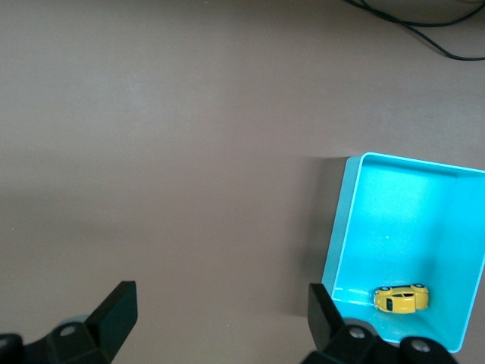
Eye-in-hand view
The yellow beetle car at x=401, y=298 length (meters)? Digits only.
0.104
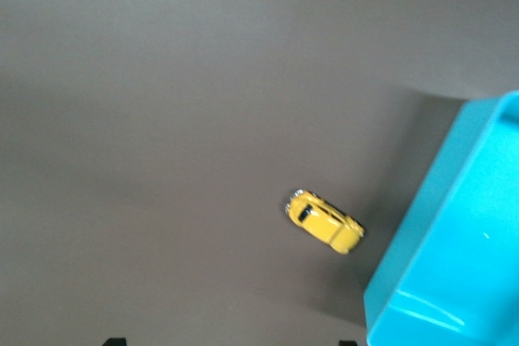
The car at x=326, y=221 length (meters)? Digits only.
0.108
